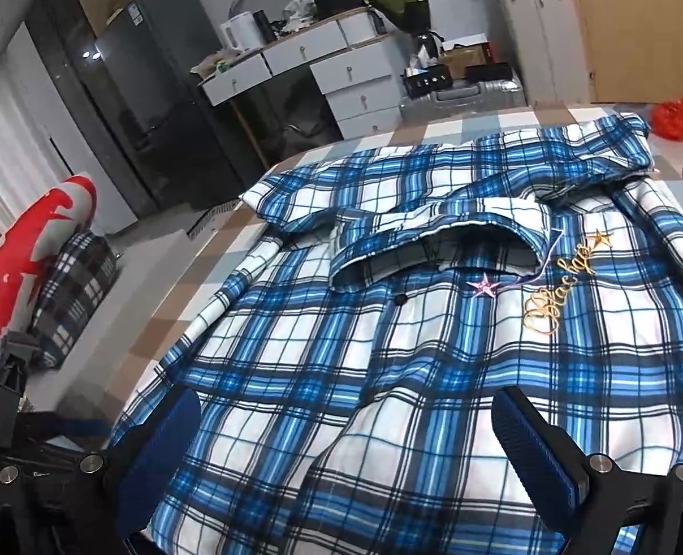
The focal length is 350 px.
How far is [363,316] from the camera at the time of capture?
280 mm

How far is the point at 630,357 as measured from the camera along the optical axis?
0.156 metres

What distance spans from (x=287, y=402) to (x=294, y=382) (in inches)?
0.68

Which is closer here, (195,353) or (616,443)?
(616,443)

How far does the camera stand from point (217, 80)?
1447 mm

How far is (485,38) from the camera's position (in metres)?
1.192

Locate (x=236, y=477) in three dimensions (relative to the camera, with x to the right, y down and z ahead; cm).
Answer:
(-7.3, 13.7, 20.5)

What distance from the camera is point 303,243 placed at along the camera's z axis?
1.290ft

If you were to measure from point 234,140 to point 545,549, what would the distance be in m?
2.073

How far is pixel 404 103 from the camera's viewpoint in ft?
3.750

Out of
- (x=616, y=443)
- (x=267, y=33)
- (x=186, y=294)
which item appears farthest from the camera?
(x=267, y=33)

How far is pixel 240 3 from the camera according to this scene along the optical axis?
1.480m

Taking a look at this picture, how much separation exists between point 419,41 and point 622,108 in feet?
3.838

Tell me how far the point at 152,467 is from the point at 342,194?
351 mm

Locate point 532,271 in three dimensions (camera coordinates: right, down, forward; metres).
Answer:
(0.146, -0.005, 0.240)

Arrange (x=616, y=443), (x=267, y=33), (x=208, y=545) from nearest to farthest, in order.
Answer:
1. (x=616, y=443)
2. (x=208, y=545)
3. (x=267, y=33)

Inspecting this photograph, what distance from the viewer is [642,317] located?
167 millimetres

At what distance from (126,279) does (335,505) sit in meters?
0.472

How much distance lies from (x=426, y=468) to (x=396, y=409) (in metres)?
0.041

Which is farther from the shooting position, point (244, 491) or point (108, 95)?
point (108, 95)

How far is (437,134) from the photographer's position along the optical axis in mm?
497

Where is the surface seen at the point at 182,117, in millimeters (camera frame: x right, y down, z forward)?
(-890, -900, 1670)

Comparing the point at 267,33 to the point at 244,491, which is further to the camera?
the point at 267,33
